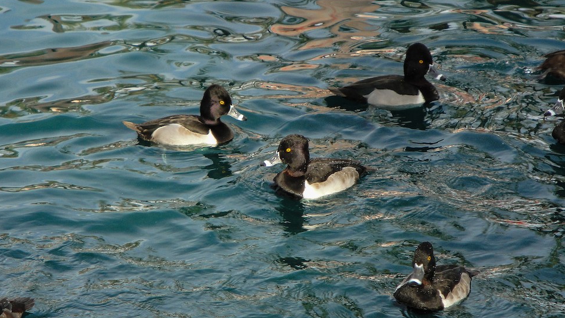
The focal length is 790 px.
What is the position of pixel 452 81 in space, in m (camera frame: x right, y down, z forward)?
(2.95, -1.35, 13.76)

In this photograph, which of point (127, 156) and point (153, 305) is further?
point (127, 156)

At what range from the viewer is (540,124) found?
40.0ft

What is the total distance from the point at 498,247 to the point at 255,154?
13.7 ft

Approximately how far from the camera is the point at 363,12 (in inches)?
673

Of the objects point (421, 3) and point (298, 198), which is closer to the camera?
point (298, 198)

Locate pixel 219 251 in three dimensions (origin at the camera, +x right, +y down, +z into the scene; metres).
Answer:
(-0.72, 1.05, 8.92)

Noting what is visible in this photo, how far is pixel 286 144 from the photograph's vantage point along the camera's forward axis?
10.5 metres

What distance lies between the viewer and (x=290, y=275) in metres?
8.38

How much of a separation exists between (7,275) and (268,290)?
9.15 feet

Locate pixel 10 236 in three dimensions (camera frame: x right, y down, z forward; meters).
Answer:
(-3.15, 0.90, 9.07)

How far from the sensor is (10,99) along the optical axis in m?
13.5

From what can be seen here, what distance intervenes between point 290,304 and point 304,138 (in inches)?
122

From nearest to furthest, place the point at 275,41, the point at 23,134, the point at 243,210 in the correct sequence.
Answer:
the point at 243,210 → the point at 23,134 → the point at 275,41

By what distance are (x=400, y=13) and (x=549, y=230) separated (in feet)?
28.5

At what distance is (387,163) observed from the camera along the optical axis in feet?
36.1

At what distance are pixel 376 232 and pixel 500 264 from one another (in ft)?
4.80

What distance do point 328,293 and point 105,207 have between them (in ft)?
11.3

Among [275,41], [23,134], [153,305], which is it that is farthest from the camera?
[275,41]

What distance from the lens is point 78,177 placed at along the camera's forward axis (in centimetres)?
1088

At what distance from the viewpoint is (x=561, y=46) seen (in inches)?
579

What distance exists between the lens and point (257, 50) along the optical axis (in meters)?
15.6

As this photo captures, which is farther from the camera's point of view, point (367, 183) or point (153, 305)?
point (367, 183)
